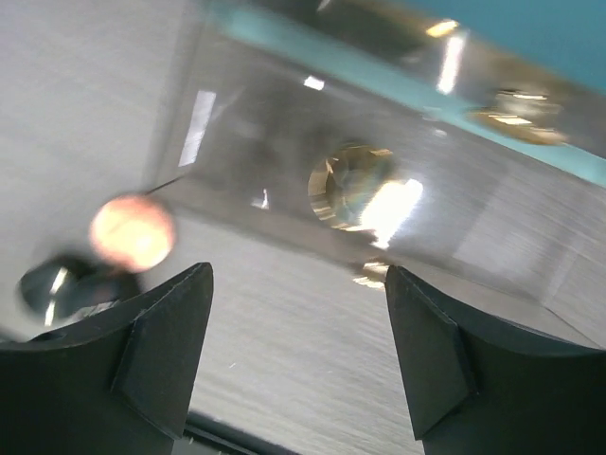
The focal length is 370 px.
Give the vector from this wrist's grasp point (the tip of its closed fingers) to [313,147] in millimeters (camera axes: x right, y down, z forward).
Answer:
(10, -79, 134)

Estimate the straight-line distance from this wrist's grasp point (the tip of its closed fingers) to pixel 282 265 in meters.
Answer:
0.16

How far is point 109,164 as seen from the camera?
0.28m

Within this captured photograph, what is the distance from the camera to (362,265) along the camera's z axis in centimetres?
30.7

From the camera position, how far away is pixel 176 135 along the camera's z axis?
10.91 inches

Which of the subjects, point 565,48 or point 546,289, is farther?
point 546,289

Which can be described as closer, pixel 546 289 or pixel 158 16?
pixel 158 16

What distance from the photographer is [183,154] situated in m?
0.28

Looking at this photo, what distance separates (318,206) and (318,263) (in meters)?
0.05

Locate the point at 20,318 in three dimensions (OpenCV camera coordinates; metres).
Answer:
(-0.238, 0.077, 0.307)

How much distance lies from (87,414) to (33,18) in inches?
11.79

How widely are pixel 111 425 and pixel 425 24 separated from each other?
0.966 ft

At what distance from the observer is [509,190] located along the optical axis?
0.973ft

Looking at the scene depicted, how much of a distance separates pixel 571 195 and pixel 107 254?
1.224 ft

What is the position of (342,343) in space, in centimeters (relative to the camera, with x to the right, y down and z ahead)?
(3.3, 10.2, 32.4)

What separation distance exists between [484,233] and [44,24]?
1.196ft

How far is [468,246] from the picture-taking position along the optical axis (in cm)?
30.7

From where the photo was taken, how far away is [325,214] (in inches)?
11.65

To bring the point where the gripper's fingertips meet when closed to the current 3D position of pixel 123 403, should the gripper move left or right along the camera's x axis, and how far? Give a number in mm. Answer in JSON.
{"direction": "left", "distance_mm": 35}

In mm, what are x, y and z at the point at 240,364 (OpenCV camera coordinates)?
(-57, 121, 325)

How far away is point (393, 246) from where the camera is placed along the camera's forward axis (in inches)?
11.99

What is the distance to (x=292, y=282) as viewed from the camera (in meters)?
0.31

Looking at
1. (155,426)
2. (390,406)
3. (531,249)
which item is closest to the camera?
(155,426)

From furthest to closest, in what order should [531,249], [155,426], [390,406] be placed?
[390,406] > [531,249] > [155,426]

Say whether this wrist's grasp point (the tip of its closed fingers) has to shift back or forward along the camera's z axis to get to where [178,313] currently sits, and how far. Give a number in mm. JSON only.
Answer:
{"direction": "back", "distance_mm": 40}

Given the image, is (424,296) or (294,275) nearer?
(424,296)

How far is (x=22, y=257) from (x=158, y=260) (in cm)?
11.1
